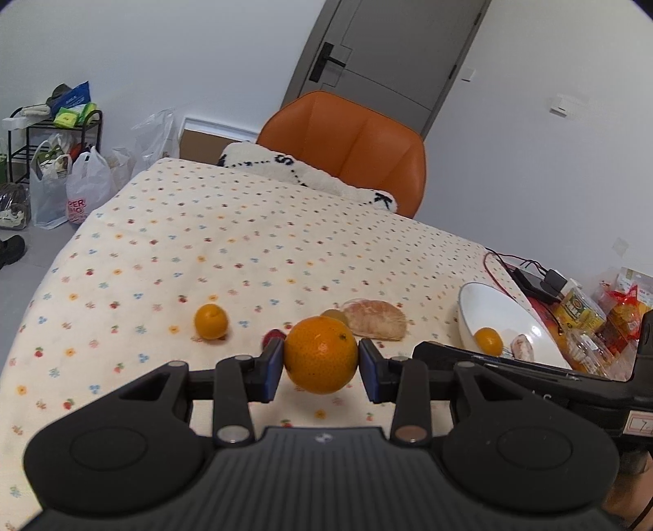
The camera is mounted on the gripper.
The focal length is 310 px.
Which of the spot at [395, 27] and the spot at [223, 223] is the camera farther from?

the spot at [395, 27]

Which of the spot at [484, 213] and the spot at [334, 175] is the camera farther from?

the spot at [484, 213]

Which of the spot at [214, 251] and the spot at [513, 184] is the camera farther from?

the spot at [513, 184]

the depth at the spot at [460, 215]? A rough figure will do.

1365 mm

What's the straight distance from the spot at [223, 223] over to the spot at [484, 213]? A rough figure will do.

1250 mm

